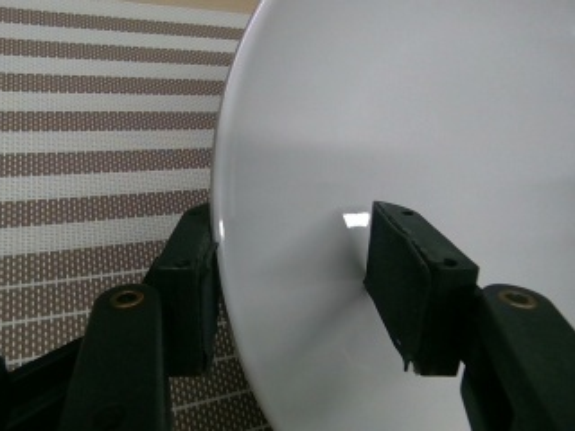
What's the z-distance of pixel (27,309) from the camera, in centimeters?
about 12.8cm

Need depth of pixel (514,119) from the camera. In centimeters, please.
about 15.4cm

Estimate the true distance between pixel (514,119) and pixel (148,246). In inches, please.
about 5.9in

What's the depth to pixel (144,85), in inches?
about 7.5in

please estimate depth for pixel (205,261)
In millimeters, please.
about 79mm

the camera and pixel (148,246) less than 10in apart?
yes

